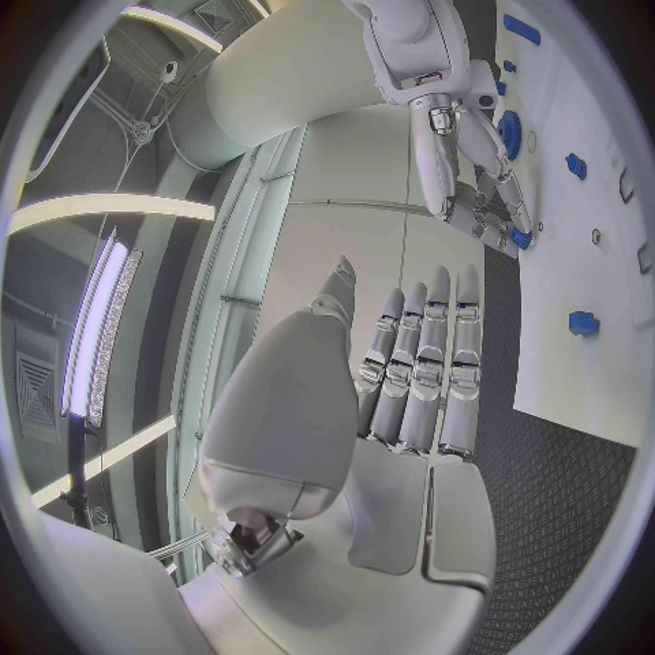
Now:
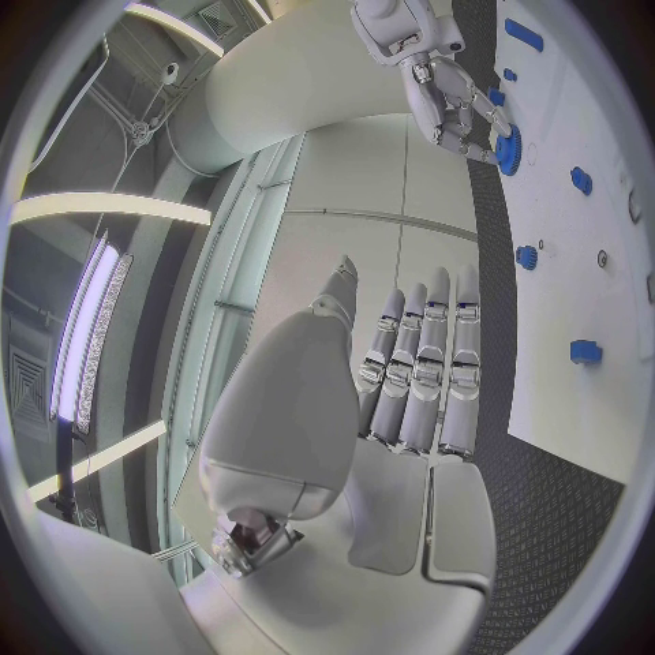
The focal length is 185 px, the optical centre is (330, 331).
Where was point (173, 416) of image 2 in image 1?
[183, 410]
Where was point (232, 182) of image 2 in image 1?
[235, 176]
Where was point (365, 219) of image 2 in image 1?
[369, 208]
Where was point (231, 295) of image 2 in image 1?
[237, 289]
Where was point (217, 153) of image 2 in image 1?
[219, 148]
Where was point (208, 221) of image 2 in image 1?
[212, 217]
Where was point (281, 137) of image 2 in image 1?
[283, 129]
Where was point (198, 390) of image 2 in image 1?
[206, 384]
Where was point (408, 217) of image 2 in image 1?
[413, 206]
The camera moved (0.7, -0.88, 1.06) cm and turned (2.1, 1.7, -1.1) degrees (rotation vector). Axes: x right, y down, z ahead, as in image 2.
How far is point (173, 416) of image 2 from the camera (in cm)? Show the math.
Match in image 1: (183, 410)
Lens distortion: too large to triangulate
Estimated depth: about 132.6 cm
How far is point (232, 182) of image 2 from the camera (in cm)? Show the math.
Match in image 1: (235, 176)
Lens distortion: too large to triangulate
Estimated depth: about 158.5 cm
